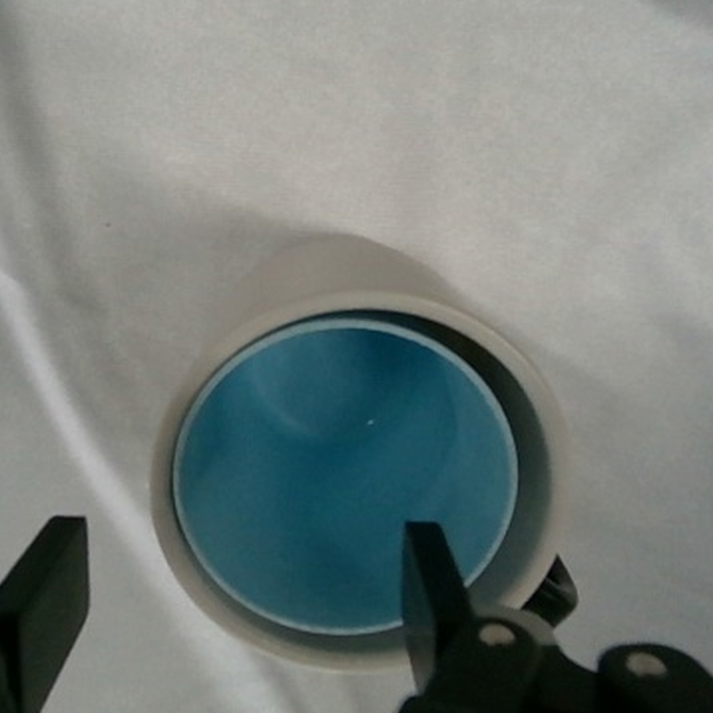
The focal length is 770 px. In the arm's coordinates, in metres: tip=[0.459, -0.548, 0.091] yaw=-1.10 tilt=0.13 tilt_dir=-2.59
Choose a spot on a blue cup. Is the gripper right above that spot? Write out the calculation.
Blue cup: at (343, 484)
Spot straight below the gripper: (250, 500)
Error right in the image ~ 0.025 m
Error up in the image ~ -0.010 m (measured parallel to the ground, though from here the point appears above the landing spot)
Image right, in the arm's axes = (cos(yaw), sin(yaw)) = (cos(-1.10), sin(-1.10)) = (0.454, -0.891)
Image up, in the arm's axes = (-sin(yaw), cos(yaw)) = (0.891, 0.454)
Move = error right * image right + error up * image up = 0.025 * (0.454, -0.891) + (-0.010) * (0.891, 0.454) = (0.002, -0.027) m
Goal = tip + move = (0.459, -0.548) + (0.002, -0.027) = (0.461, -0.575) m
Distance to move = sqrt(0.002**2 + (-0.027)**2) = 0.027 m
Lined up (within 0.02 m)? 0.027 >= 0.02, so no
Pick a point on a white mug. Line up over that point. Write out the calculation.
White mug: at (351, 297)
Spot straight below the gripper: (250, 500)
Error right in the image ~ 0.025 m
Error up in the image ~ 0.057 m
Image right, in the arm's axes = (cos(yaw), sin(yaw)) = (cos(-1.10), sin(-1.10)) = (0.454, -0.891)
Image up, in the arm's axes = (-sin(yaw), cos(yaw)) = (0.891, 0.454)
Move = error right * image right + error up * image up = 0.025 * (0.454, -0.891) + 0.057 * (0.891, 0.454) = (0.062, 0.004) m
Goal = tip + move = (0.459, -0.548) + (0.062, 0.004) = (0.521, -0.544) m
Distance to move = sqrt(0.062**2 + 0.004**2) = 0.062 m
Lined up already (within 0.02 m)? 0.062 >= 0.02, so no
